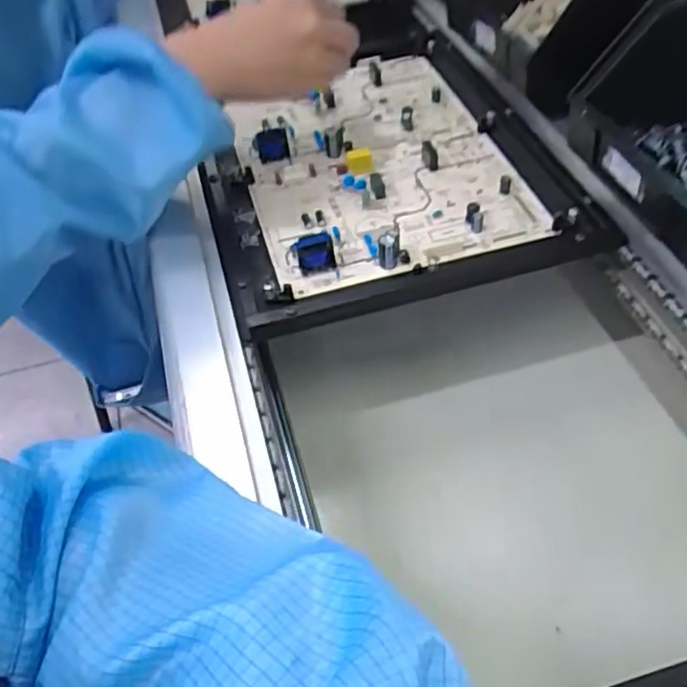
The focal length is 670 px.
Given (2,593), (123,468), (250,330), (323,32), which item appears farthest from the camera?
(323,32)

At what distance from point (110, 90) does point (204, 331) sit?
169 mm

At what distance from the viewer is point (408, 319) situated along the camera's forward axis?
1.663 ft

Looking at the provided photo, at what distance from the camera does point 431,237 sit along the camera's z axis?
481mm

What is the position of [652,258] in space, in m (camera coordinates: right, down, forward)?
(0.206, -0.056, 0.448)

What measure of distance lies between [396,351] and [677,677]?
0.312m

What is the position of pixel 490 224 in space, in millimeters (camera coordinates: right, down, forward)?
(105, -84, 481)

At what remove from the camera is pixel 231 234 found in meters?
0.504

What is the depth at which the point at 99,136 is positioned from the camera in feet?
1.415

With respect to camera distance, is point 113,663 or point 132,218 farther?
point 132,218

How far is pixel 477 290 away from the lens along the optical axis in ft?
1.590

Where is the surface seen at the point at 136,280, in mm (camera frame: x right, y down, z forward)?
(-223, -68, 725)

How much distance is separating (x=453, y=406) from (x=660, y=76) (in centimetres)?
26.2

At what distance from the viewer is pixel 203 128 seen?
1.400ft

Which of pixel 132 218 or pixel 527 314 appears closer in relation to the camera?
pixel 132 218

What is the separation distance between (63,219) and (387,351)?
25.2cm

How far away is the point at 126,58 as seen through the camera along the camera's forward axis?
42.6cm

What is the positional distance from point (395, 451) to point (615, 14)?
35.0 centimetres

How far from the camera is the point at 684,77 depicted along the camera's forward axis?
0.450 meters

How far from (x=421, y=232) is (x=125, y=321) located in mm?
420

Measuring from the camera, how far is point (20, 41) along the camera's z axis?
623 mm

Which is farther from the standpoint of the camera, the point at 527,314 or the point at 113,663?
the point at 527,314

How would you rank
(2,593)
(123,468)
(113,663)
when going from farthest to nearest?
(123,468), (2,593), (113,663)
